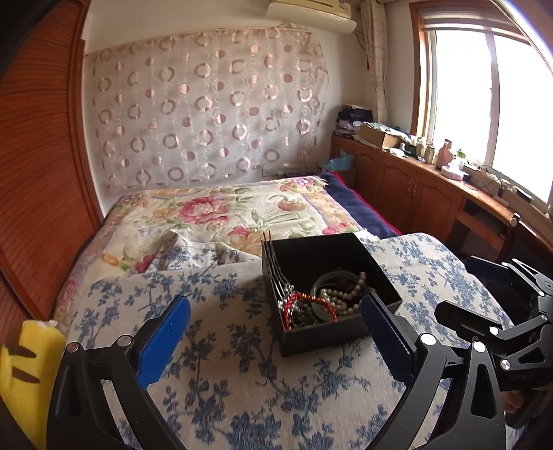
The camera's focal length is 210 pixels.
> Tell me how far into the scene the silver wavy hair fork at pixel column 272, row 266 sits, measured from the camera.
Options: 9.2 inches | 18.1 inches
9.2 inches
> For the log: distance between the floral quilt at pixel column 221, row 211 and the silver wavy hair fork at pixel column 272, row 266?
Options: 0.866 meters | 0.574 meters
0.866 meters
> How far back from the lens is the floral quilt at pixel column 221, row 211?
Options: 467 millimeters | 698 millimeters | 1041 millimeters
1041 millimeters
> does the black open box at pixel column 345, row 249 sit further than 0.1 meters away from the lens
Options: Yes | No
Yes
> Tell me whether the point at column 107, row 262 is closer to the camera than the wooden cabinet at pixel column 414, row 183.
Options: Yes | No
Yes
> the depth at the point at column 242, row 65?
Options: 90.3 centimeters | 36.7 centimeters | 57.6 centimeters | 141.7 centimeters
141.7 centimeters
